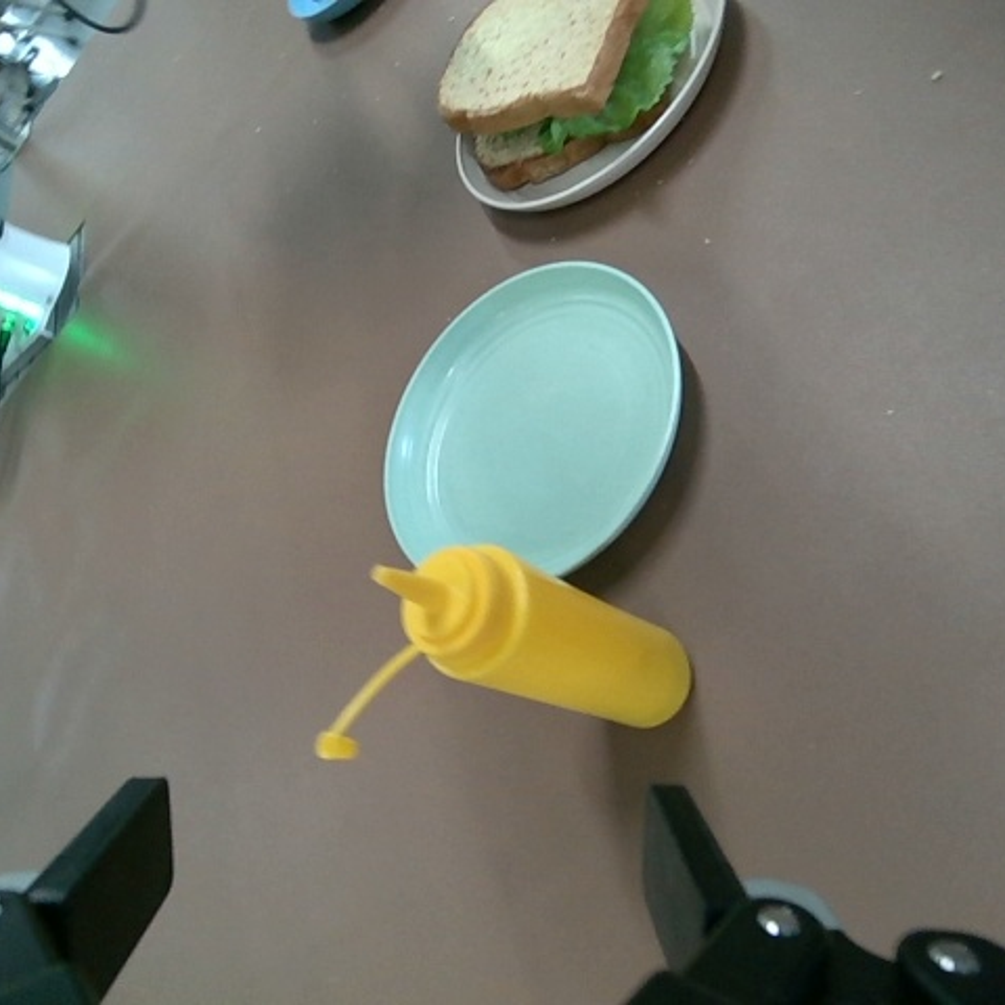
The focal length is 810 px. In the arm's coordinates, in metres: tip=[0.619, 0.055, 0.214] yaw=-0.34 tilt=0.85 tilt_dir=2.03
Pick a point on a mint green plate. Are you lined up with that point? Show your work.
Mint green plate: pixel (534, 423)
Spot straight below the gripper: (783, 833)
Error right in the image ≈ -0.103 m
Error up in the image ≈ 0.222 m
Image right, in the arm's axes = (cos(yaw), sin(yaw)) = (cos(-0.34), sin(-0.34)) = (0.943, -0.333)
Image up, in the arm's axes = (-sin(yaw), cos(yaw)) = (0.333, 0.943)
Move = error right × image right + error up × image up = -0.103 × (0.943, -0.333) + 0.222 × (0.333, 0.943) = (-0.023, 0.244) m
Goal = tip + move = (0.619, 0.055) + (-0.023, 0.244) = (0.596, 0.299) m
Distance to move = √((-0.023)² + 0.244²) = 0.245 m
Lined up (within 0.02 m)? 0.245 ≥ 0.02, so no
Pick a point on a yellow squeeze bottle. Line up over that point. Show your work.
Yellow squeeze bottle: pixel (497, 622)
Spot straight below the gripper: (783, 833)
Error right in the image ≈ -0.036 m
Error up in the image ≈ 0.062 m
Image right, in the arm's axes = (cos(yaw), sin(yaw)) = (cos(-0.34), sin(-0.34)) = (0.943, -0.333)
Image up, in the arm's axes = (-sin(yaw), cos(yaw)) = (0.333, 0.943)
Move = error right × image right + error up × image up = -0.036 × (0.943, -0.333) + 0.062 × (0.333, 0.943) = (-0.013, 0.070) m
Goal = tip + move = (0.619, 0.055) + (-0.013, 0.070) = (0.606, 0.125) m
Distance to move = √((-0.013)² + 0.070²) = 0.071 m
Already lined up (within 0.02 m)? 0.071 ≥ 0.02, so no
